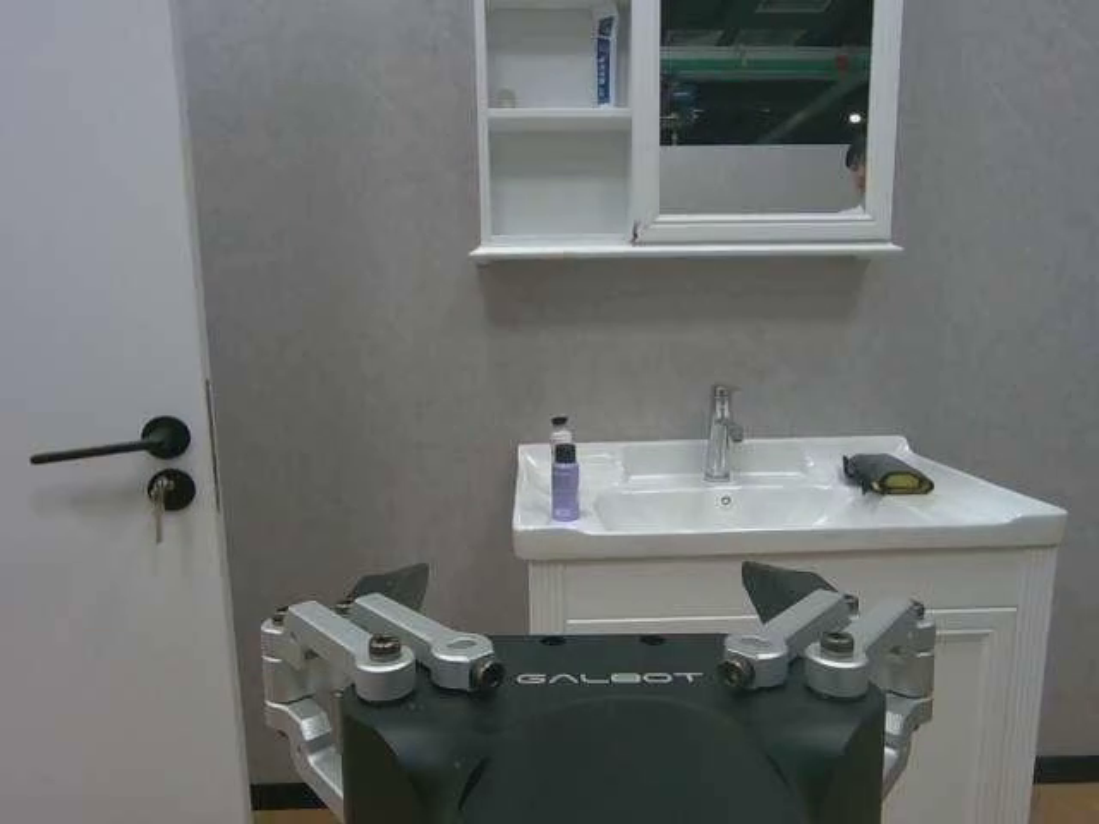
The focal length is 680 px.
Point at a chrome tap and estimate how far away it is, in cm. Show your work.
Position in the image: (727, 433)
Edges: (721, 480), (729, 388)
Apparent span = sqrt((729 - 721)**2 + (480 - 388)**2) = 92 px
Actual span ~ 18.1 cm
Depth = focal length * actual span / apparent span = 680 * 18.1 / 92 = 133.8 cm
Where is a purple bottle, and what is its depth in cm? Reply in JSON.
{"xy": [567, 471], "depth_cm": 104.5}
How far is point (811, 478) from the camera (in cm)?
131.8
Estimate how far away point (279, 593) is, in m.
1.363
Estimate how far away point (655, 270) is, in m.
1.303
